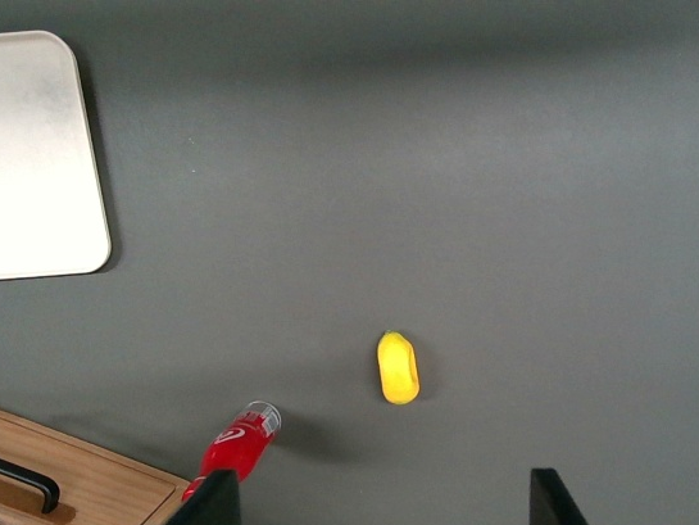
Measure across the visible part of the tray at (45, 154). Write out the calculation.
Real size ~ 26.9 cm
Edges: (52, 35), (52, 275)
Size in pixels = 275 - 35 = 240 px
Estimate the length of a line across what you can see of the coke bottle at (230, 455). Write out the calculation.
Real size ~ 5.3 cm
Edges: (214, 439), (249, 474)
Size in pixels = sqrt((249 - 214)**2 + (474 - 439)**2) = 49 px
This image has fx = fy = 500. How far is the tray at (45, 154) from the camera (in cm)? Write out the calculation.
Distance = focal length * real size / size in pixels = 500 * 26.9 / 240 = 56.0 cm
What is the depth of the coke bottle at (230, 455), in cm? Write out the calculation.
Distance = focal length * real size / size in pixels = 500 * 5.3 / 49 = 54.1 cm
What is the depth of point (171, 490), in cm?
61.5
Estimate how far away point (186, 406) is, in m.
0.626
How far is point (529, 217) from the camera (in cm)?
57.6
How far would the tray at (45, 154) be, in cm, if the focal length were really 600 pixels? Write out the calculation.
Distance = focal length * real size / size in pixels = 600 * 26.9 / 240 = 67.2 cm
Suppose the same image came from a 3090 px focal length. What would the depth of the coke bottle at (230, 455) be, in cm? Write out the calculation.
Distance = focal length * real size / size in pixels = 3090 * 5.3 / 49 = 334.2 cm
